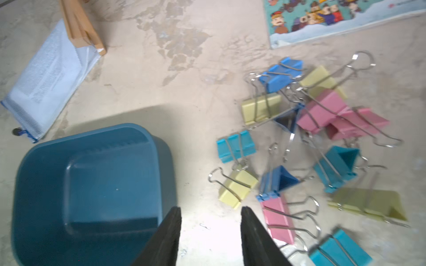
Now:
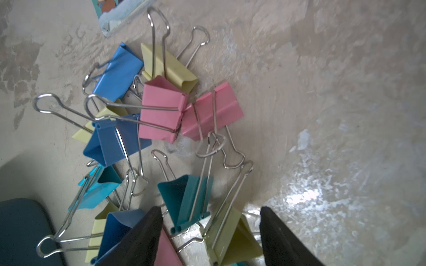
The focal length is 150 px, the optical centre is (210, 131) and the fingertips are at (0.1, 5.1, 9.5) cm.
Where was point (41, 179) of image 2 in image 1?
[174, 128]
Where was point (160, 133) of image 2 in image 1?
[311, 126]
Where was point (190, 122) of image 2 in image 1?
[345, 125]
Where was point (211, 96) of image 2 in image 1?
[353, 113]
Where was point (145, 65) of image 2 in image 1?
[307, 77]
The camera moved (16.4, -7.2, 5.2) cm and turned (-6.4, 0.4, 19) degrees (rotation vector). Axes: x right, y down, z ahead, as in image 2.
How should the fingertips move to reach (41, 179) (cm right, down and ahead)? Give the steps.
Same point in image 1: (174, 128)
Lens distortion: small
Without the rotation = (174, 128) rotated by (6.4, -0.4, -19) degrees = (171, 124)
Disparity in x = 171 - 41 = 130 px
Pixels from centre = 171 - 210 = -39 px
Depth = (focal length × move right - pixels from centre × move ahead) / disparity = (150 × 16.4 - (-39) × 5.2) / 130 = (2460 - (-202.8)) / 130 = 2662.8 / 130 = 20.5 cm
Right of the camera ≈ -23.2 cm
Down from the camera ≈ 6.1 cm
From the fingertips = (right, down, depth) - fingertips = (-23.2, 6.1, 20.5) - (0.1, 5.1, 9.5) = (-23.3, 1.0, 11.0) cm
Is that point where the fingertips would close? no
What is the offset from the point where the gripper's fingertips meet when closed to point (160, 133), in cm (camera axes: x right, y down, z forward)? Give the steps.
Same point in image 1: (311, 126)
Lens distortion: small
Without the rotation = (311, 126) rotated by (6.4, -0.4, -19) degrees = (302, 76)
Disparity in x = 302 - 160 = 142 px
Pixels from centre = 302 - 210 = 92 px
Depth = (focal length × move right - pixels from centre × move ahead) / disparity = (150 × 16.4 - 92 × 5.2) / 142 = (2460 - 478.4) / 142 = 1981.6 / 142 = 14.0 cm
Right of the camera = (x - centre x) × depth / focal length = (160 - 210) × 14.0 / 150 = -4.7 cm
Down from the camera = (y - centre y) × depth / focal length = (133 - 131) × 14.0 / 150 = 0.2 cm
From the fingertips = (right, down, depth) - fingertips = (-4.7, 0.2, 14.0) - (0.1, 5.1, 9.5) = (-4.8, -4.9, 4.5) cm
Is that point where the fingertips would close? no
